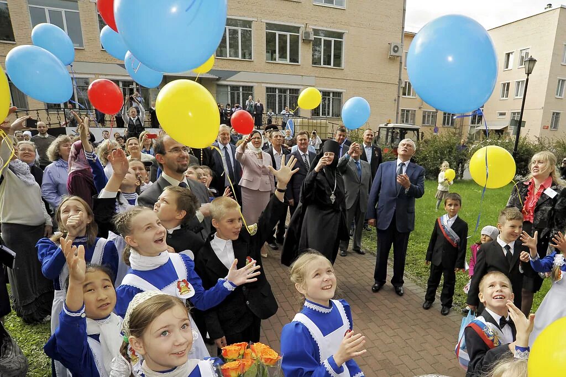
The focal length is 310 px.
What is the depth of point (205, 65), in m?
4.299
